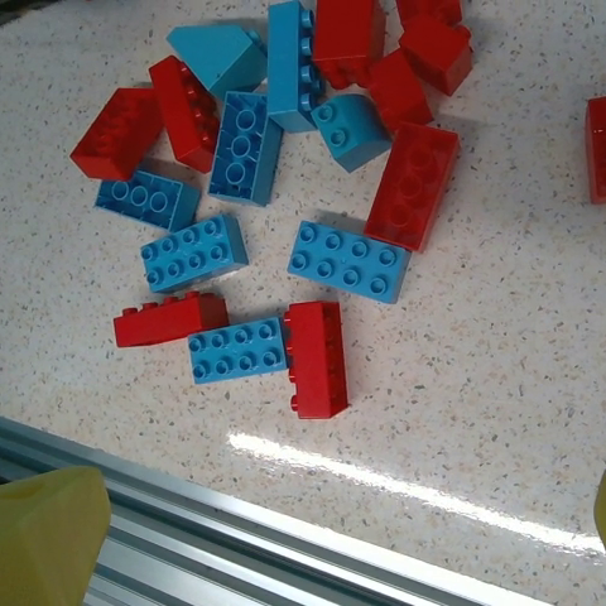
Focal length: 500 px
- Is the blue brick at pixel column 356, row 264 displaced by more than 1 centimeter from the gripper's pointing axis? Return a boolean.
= true
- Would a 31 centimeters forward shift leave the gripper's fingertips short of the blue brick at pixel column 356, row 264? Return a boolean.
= false
